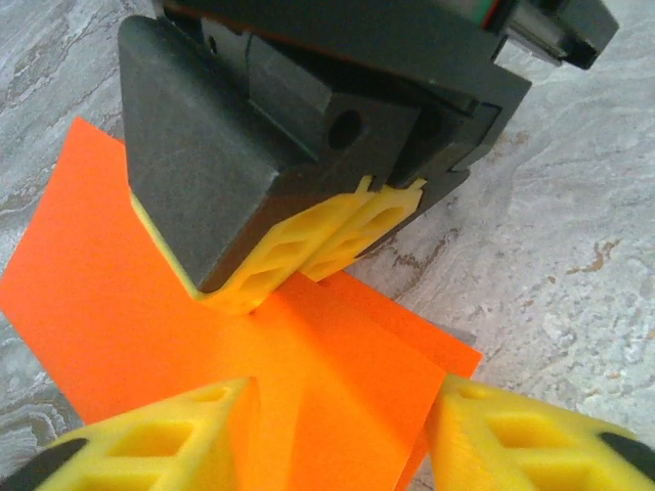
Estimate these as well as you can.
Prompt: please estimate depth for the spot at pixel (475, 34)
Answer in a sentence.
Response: The camera depth at the spot at pixel (475, 34) is 4.9 cm.

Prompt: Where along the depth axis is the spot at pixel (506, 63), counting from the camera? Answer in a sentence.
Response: From the lens, the spot at pixel (506, 63) is about 14.1 cm away.

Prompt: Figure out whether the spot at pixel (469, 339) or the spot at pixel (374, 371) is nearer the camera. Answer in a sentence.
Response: The spot at pixel (374, 371) and the spot at pixel (469, 339) differ in depth, and the closer of them is the spot at pixel (374, 371).

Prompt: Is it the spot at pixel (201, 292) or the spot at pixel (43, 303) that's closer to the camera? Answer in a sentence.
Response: Between the spot at pixel (201, 292) and the spot at pixel (43, 303), the one that comes first in depth is the spot at pixel (201, 292).

